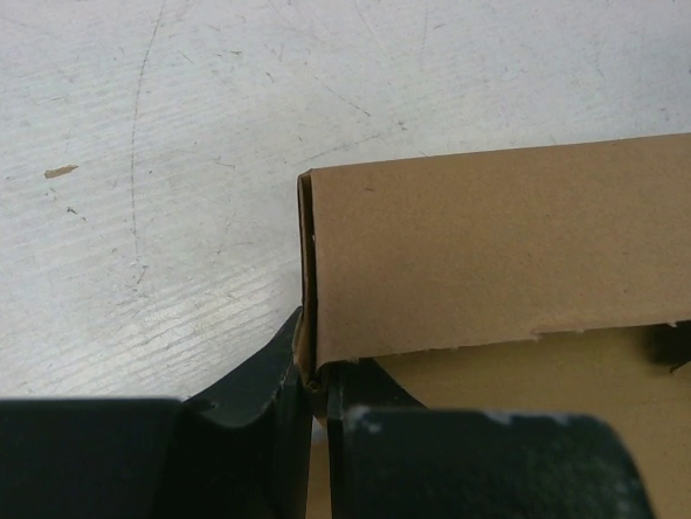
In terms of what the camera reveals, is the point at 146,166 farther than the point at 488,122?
No

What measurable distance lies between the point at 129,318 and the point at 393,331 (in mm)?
126

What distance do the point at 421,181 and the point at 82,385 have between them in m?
0.14

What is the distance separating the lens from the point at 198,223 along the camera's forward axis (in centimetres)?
18.7

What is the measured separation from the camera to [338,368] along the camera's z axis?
9.5 cm

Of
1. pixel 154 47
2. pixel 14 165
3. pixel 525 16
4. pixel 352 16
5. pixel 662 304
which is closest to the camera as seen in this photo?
pixel 662 304

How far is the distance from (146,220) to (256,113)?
0.07m

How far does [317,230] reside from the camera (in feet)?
0.34

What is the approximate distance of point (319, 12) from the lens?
0.22m

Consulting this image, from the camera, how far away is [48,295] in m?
0.17

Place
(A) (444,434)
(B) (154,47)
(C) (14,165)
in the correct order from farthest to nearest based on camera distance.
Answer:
(B) (154,47) → (C) (14,165) → (A) (444,434)

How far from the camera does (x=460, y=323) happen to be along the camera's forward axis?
0.291 ft

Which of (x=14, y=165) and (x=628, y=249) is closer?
(x=628, y=249)

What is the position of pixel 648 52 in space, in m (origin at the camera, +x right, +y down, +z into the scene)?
(0.165, -0.113, 0.253)

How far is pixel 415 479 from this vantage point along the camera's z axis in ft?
0.10

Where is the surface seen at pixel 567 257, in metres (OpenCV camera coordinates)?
(0.045, 0.000, 0.094)

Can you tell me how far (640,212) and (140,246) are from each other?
0.545 feet

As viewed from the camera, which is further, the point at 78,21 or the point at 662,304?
the point at 78,21

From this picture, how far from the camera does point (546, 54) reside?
239 millimetres

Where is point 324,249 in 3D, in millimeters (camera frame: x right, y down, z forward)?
(-5, -2, 100)

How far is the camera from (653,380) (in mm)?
186

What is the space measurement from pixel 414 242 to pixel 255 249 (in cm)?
10.5

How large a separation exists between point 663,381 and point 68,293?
0.782 feet
